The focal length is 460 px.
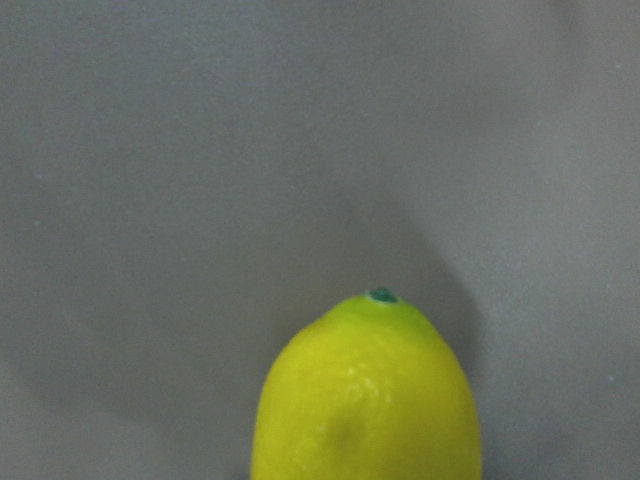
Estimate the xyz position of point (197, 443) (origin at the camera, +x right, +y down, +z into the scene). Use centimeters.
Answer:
(-4.5, 7.4, 16.7)

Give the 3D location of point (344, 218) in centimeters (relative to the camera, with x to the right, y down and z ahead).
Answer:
(0.8, -0.7, 15.4)

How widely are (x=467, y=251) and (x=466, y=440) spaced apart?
0.205 ft

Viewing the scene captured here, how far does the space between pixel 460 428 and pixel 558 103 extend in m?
0.106

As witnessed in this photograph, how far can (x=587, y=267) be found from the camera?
0.531ft

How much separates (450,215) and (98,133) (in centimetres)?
11.6

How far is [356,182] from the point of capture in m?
0.151

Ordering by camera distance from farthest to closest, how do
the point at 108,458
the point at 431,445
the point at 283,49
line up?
the point at 108,458 > the point at 283,49 > the point at 431,445

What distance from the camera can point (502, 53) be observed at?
0.478ft

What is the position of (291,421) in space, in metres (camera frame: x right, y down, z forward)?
(-0.007, 0.046, 0.116)

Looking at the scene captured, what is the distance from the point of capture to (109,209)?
0.149m

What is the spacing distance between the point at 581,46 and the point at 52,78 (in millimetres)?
165

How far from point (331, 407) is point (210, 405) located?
0.070m

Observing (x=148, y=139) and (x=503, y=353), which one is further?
(x=503, y=353)

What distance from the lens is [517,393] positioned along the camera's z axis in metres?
0.171

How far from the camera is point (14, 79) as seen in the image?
0.457ft

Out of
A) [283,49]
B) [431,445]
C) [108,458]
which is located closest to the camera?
[431,445]

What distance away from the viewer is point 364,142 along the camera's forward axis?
0.489ft

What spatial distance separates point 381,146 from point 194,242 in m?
0.069

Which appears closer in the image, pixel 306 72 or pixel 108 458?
pixel 306 72

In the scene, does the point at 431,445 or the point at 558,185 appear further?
the point at 558,185

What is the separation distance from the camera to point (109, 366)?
0.159 metres

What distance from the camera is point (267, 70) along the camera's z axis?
0.143 m
